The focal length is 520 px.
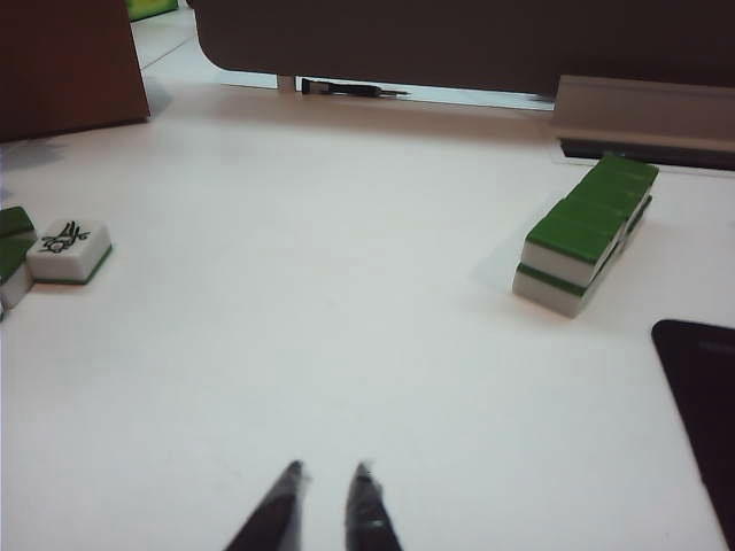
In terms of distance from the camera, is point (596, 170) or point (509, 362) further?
point (596, 170)

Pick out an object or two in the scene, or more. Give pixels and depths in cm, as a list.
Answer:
- mahjong wall (583, 232): 32.6 cm

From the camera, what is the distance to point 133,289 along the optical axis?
1.076ft

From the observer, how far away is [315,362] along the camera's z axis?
0.29m

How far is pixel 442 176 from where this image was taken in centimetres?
48.2

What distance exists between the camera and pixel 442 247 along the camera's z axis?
38.6 cm

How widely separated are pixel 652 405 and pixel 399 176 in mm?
287

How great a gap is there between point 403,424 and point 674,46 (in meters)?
0.54

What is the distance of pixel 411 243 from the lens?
38.7cm

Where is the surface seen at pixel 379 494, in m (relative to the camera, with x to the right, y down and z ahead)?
(0.001, 0.094, 0.226)

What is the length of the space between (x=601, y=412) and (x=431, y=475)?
0.10 meters

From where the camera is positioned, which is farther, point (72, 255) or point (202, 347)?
point (72, 255)

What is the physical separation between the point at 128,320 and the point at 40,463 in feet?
0.31

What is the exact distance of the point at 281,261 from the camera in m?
0.36

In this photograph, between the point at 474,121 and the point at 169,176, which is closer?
the point at 169,176

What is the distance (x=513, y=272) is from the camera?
0.36m

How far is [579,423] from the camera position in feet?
0.86

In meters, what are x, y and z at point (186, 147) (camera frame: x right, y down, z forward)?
(-0.183, -0.125, 0.504)
